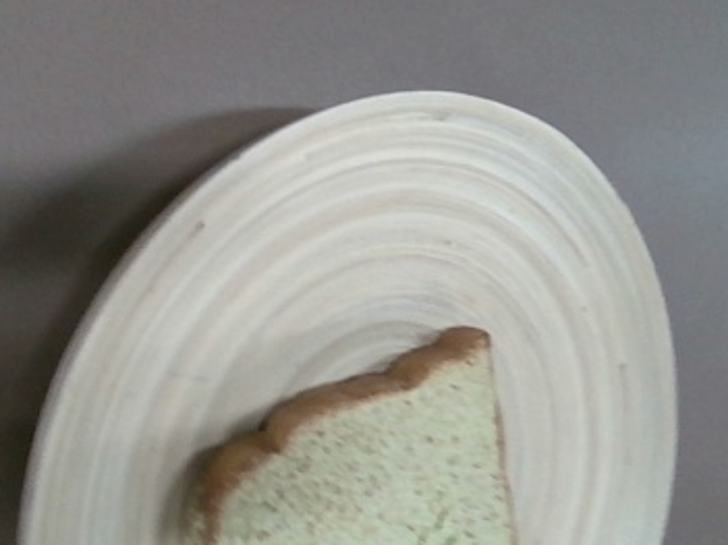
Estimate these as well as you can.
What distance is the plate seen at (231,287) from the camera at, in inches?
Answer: Approximately 10.1 in.
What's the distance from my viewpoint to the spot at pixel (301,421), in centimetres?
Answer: It's roughly 27.7 cm from the lens.
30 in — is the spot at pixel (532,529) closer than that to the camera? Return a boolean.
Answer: True
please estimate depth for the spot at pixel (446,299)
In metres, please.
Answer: Roughly 0.328 m.
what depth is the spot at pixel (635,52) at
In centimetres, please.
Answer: That's 42.6 cm.
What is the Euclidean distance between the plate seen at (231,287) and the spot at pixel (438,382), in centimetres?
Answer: Somewhere around 9.7 cm.
